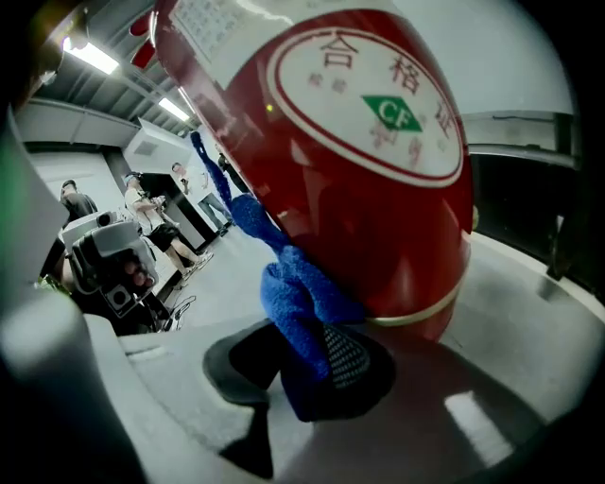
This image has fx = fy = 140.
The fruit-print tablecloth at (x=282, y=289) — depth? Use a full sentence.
There isn't a fruit-print tablecloth in this view.
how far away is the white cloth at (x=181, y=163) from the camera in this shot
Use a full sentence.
The camera can't see the white cloth from here.
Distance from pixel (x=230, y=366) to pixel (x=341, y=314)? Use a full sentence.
Taking depth into account, pixel (x=341, y=314) and pixel (x=230, y=366) are 0.07 meters apart.
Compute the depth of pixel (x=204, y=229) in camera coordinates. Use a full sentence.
The depth of pixel (x=204, y=229) is 3.60 meters.
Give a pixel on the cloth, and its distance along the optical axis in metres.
(x=294, y=302), 0.09 meters
